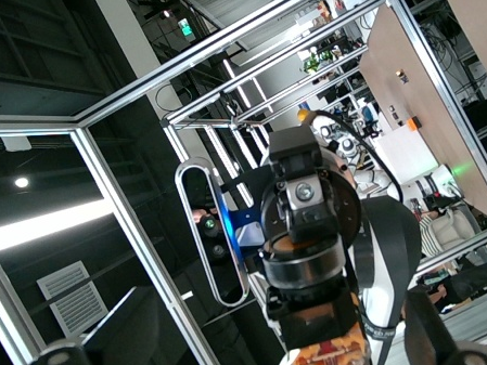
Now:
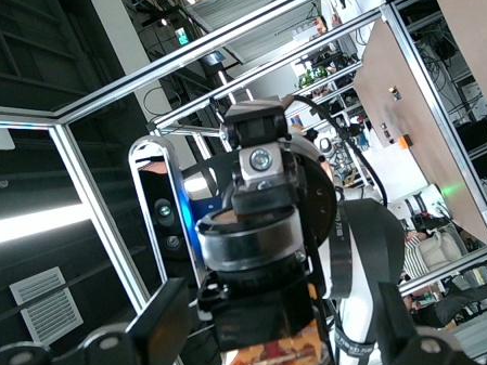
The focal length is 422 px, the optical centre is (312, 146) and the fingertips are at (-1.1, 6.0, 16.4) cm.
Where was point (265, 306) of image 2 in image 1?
[320, 315]
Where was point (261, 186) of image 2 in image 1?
[306, 214]
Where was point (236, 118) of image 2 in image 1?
[280, 154]
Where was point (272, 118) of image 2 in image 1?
[310, 153]
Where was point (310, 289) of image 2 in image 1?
[353, 297]
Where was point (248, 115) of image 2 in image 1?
[290, 151]
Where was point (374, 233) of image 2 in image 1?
[393, 228]
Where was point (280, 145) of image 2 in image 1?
[318, 176]
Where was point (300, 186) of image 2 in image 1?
[335, 206]
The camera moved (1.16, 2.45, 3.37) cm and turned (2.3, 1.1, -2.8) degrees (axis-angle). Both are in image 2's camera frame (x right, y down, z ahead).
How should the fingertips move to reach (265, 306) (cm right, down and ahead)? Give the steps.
In image 1: (320, 315)
Lens distortion: small
Without the rotation = (320, 315) rotated by (-2.3, -1.1, 2.8) degrees = (303, 335)
Disparity in x = 303 − 265 = 38 px
Pixels from centre = 303 − 312 = -9 px
Depth = (focal length × move right − pixels from centre × move ahead) / disparity = (422 × 1.16 − (-9) × 3.37) / 38 = (489.52 − (-30.33)) / 38 = 519.85 / 38 = 13.7 cm
Right of the camera = (x − centre x) × depth / focal length = (265 − 312) × 13.7 / 422 = -1.5 cm
Down from the camera = (y − centre y) × depth / focal length = (306 − 146) × 13.7 / 422 = 5.2 cm
Offset = (right, down, depth) − fingertips = (-1.5, 5.2, 13.7) − (-1.1, 6.0, 16.4) = (-0.4, -0.8, -2.7) cm
Would the fingertips close on that exact spot? maybe
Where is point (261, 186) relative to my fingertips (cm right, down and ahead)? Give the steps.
In image 1: (306, 214)
Lens distortion: small
Without the rotation = (306, 214) rotated by (-2.3, -1.1, 2.8) degrees = (294, 231)
Disparity in y = 231 − 186 = 45 px
Pixels from centre = 231 − 146 = 85 px
Depth = (focal length × move down − pixels from centre × move ahead) / disparity = (422 × 2.45 − 85 × 3.37) / 45 = (1033.9 − 286.45) / 45 = 747.45 / 45 = 16.6 cm
Right of the camera = (x − centre x) × depth / focal length = (261 − 312) × 16.6 / 422 = -2.0 cm
Down from the camera = (y − centre y) × depth / focal length = (186 − 146) × 16.6 / 422 = 1.6 cm
Offset = (right, down, depth) − fingertips = (-2.0, 1.6, 16.6) − (-1.1, 6.0, 16.4) = (-0.9, -4.4, 0.2) cm
Would the fingertips close on that exact spot? no
